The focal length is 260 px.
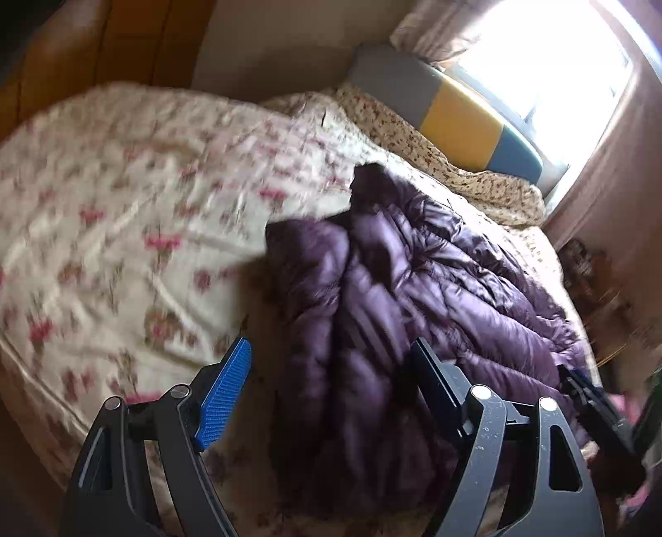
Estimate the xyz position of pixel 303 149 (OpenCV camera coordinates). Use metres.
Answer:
(-0.039, -0.186, 0.338)

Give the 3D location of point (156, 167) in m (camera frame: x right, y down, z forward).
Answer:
(-0.185, -0.116, 0.206)

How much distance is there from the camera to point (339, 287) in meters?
0.136

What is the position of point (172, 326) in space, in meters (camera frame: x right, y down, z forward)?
(-0.091, 0.028, 0.124)

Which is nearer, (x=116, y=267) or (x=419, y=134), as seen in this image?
(x=116, y=267)

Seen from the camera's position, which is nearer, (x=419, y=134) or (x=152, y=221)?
(x=152, y=221)

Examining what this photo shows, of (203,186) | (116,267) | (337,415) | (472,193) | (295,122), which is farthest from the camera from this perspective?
(472,193)

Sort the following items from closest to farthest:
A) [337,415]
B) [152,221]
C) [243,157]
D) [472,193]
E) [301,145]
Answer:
[337,415]
[152,221]
[243,157]
[301,145]
[472,193]

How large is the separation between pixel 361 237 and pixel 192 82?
1.717 meters

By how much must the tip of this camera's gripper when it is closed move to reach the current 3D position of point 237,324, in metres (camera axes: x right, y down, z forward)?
(-0.056, -0.007, 0.014)

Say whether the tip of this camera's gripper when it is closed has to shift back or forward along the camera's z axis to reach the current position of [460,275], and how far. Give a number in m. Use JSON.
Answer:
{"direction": "forward", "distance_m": 0.035}

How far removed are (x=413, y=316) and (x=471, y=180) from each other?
107.4 cm

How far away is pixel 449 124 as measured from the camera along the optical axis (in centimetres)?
85.8

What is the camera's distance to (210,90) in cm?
110.0

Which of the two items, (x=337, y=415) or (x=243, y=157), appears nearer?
(x=337, y=415)

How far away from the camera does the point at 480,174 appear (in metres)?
0.932

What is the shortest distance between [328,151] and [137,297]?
34.4 cm

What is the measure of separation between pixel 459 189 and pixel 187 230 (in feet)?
3.597

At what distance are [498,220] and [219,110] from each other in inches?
46.62

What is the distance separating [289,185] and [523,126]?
1619 millimetres

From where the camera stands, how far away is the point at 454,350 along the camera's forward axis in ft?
0.393

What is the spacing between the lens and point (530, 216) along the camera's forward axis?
0.991 meters

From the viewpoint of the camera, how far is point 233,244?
18.1cm

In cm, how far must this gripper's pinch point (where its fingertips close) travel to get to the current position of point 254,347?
4.5

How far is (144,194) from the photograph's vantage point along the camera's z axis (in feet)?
0.588

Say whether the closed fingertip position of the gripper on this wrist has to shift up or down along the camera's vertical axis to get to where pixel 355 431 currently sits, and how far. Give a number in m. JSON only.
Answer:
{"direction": "down", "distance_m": 0.027}

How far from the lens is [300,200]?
0.249m
